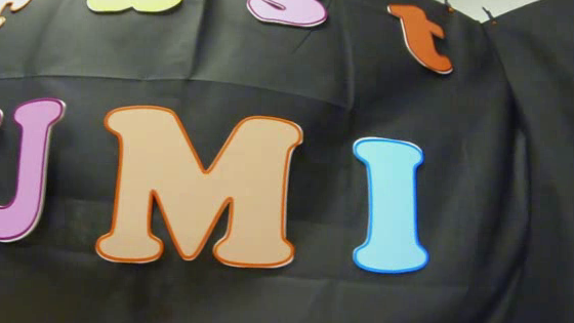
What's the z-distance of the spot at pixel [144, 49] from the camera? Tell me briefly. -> The distance between the lens and the spot at pixel [144, 49] is 59.8 centimeters.
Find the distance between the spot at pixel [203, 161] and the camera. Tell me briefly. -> The z-distance from the camera to the spot at pixel [203, 161] is 54.3 centimeters.
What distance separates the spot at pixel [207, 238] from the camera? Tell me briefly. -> The camera sees the spot at pixel [207, 238] at a depth of 51.0 centimeters.
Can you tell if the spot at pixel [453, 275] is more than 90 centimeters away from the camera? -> Nope.
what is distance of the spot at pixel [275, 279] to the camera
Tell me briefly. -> Looking through the camera, the spot at pixel [275, 279] is about 51.4 centimeters away.
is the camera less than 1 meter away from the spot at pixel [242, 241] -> Yep.
